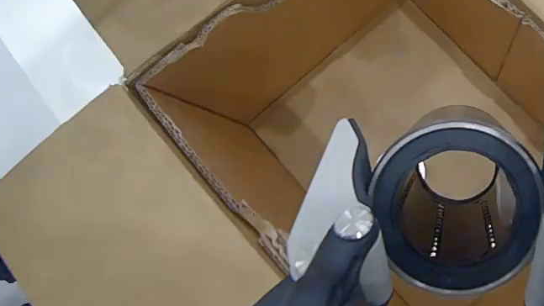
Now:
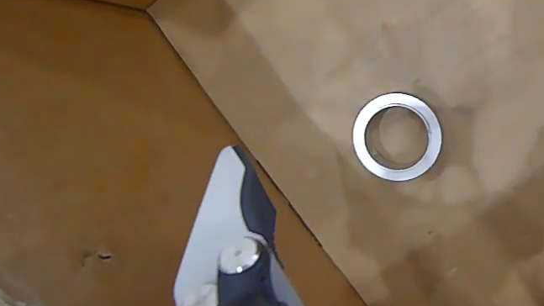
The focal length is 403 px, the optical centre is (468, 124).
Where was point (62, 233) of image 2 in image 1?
[258, 202]
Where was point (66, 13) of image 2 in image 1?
[223, 122]
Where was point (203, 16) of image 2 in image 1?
[282, 124]
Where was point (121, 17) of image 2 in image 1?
[240, 127]
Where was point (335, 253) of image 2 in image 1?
hidden
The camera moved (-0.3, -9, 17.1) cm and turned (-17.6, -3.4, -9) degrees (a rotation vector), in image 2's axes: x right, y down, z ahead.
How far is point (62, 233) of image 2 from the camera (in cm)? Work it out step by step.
In image 1: (258, 202)
Lens distortion: too large to triangulate
Depth by eye: about 12.0 cm
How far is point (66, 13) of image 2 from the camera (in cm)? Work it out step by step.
In image 1: (223, 122)
Lens distortion: too large to triangulate
Depth by eye: about 17.0 cm
